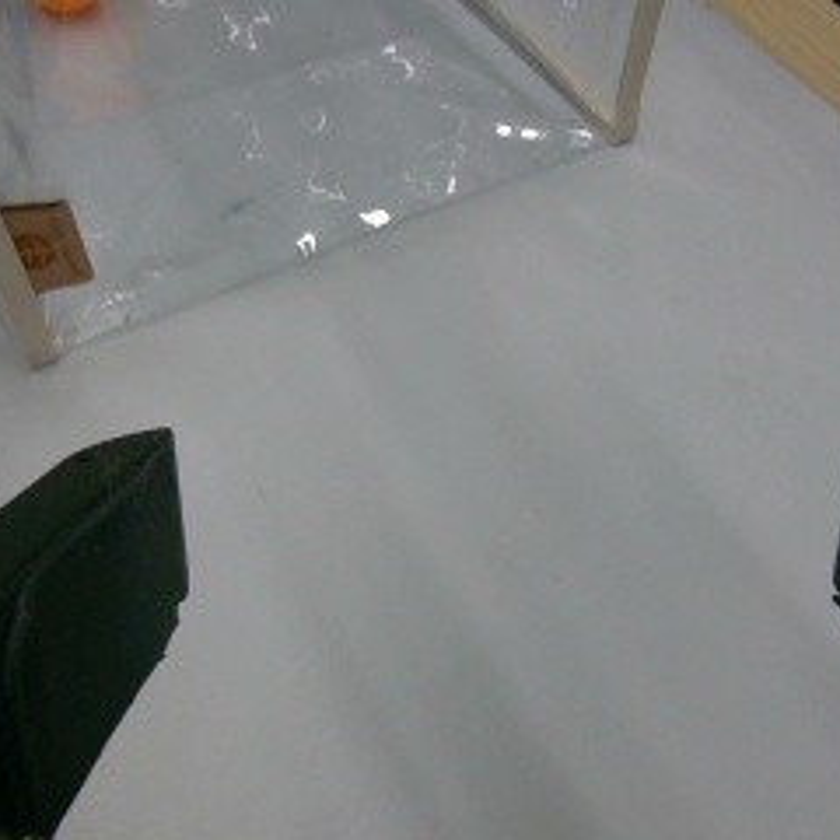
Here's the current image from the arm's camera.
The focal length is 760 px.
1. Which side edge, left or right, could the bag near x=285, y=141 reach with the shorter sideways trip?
left
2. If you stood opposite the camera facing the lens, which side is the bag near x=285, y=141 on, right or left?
right
